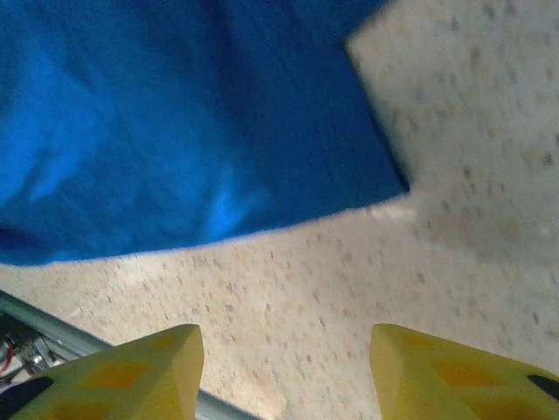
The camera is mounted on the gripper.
<question>In terms of distance from the camera, does point (192, 260) exceed point (396, 370)? (yes/no)</question>
<answer>yes</answer>
<question>From where this photo was taken, how far away is point (56, 247)? Answer in cm. Number only.</question>
<answer>23.7</answer>
<question>distance camera point (244, 186)
Answer in cm. Number only.</question>
<answer>12.8</answer>
<question>Work out how far point (410, 17) is from the camera's viewpoint. Answer in cm. Number only.</question>
<answer>8.3</answer>
